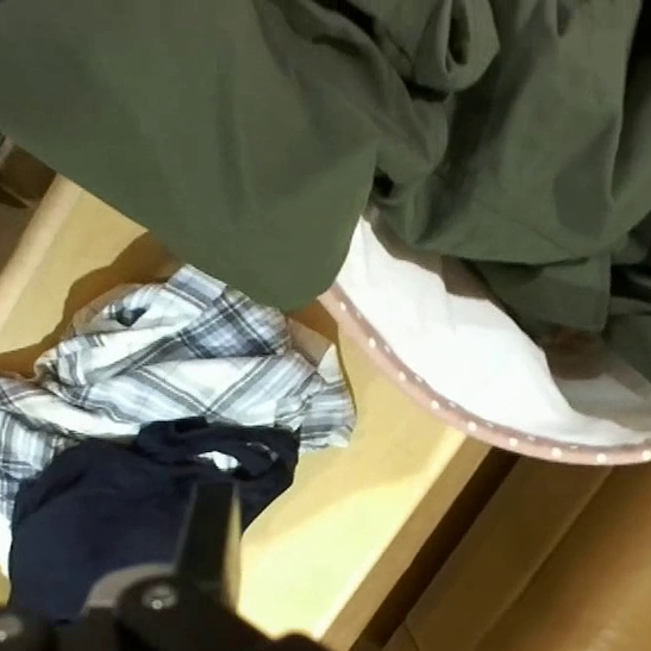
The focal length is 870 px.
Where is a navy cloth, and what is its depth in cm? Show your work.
Position in the image: (102, 507)
Edges: (8, 567), (269, 427)
Size in the image = √((269 − 8)² + (567 − 427)²) = 296 px
Actual size ≈ 28.8 cm
Distance from the camera = focal length × actual size ÷ size in the image = 870 × 28.8 ÷ 296 = 84.6 cm
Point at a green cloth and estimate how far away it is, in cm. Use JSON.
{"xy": [578, 141], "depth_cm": 44.8}
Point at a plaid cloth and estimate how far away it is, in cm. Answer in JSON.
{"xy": [182, 352], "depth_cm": 77.9}
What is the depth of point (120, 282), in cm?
82.3
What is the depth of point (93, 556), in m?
0.837
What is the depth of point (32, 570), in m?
0.844
